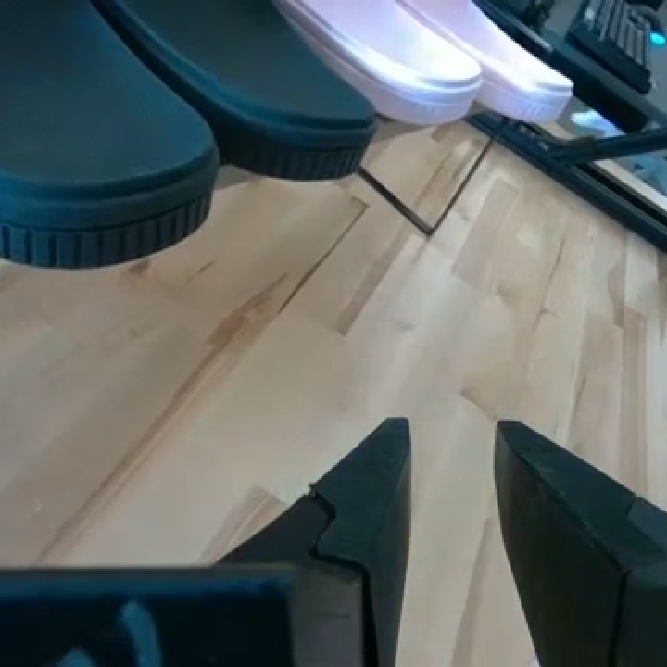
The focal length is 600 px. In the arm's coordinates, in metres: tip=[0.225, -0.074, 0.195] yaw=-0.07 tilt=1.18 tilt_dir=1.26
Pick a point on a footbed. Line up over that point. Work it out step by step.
Footbed: pixel (67, 151)
Going straight down, the gripper lands: below the picture
Error right in the picture: about -0.087 m
Error up in the picture: about 0.062 m
Picture right, in the arm's axes = (cos(yaw), sin(yaw)) = (cos(-0.07), sin(-0.07)) = (0.998, -0.070)
Picture up, in the arm's axes = (-sin(yaw), cos(yaw)) = (0.070, 0.998)
Move = error right * picture right + error up * picture up = -0.087 * (0.998, -0.070) + 0.062 * (0.070, 0.998) = (-0.082, 0.068) m
Goal = tip + move = (0.225, -0.074) + (-0.082, 0.068) = (0.143, -0.006) m
Distance to move = sqrt((-0.082)^2 + 0.068^2) = 0.107 m
Lined up before moving (within 0.02 m)? 0.107 >= 0.02, so no
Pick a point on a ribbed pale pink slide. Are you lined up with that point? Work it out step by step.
Ribbed pale pink slide: pixel (417, 76)
Going straight down, the gripper lands: below the picture
Error right in the picture: about 0.001 m
Error up in the picture: about 0.184 m
Picture right, in the arm's axes = (cos(yaw), sin(yaw)) = (cos(-0.07), sin(-0.07)) = (0.998, -0.070)
Picture up, in the arm's axes = (-sin(yaw), cos(yaw)) = (0.070, 0.998)
Move = error right * picture right + error up * picture up = 0.001 * (0.998, -0.070) + 0.184 * (0.070, 0.998) = (0.014, 0.184) m
Goal = tip + move = (0.225, -0.074) + (0.014, 0.184) = (0.239, 0.110) m
Distance to move = sqrt(0.014^2 + 0.184^2) = 0.185 m
Lined up (within 0.02 m)? 0.185 >= 0.02, so no
